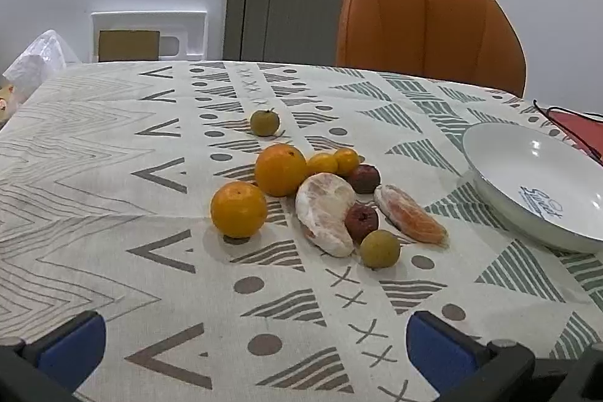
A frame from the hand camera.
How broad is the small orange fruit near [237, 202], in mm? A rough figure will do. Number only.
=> 37
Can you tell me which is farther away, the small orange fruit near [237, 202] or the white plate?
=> white plate
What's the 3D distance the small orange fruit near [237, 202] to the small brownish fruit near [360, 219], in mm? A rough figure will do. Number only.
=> 88
